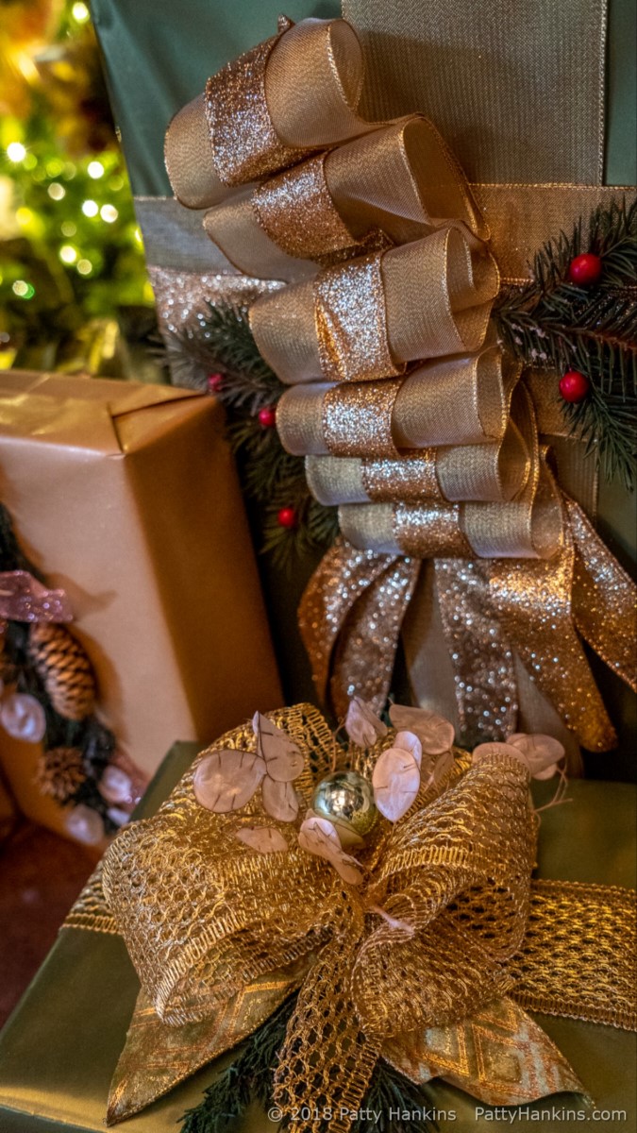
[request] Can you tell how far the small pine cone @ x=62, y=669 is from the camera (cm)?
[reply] Depth: 80.5cm.
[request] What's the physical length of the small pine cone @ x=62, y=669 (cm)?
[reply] That's around 6.3cm.
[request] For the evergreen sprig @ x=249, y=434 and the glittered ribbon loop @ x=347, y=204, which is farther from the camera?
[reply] It's the evergreen sprig.
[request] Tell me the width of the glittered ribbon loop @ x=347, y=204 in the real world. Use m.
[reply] 0.053m
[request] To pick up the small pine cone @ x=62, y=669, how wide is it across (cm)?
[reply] Just about 3.1cm.
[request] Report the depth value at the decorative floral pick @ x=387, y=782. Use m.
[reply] Close to 0.641m.
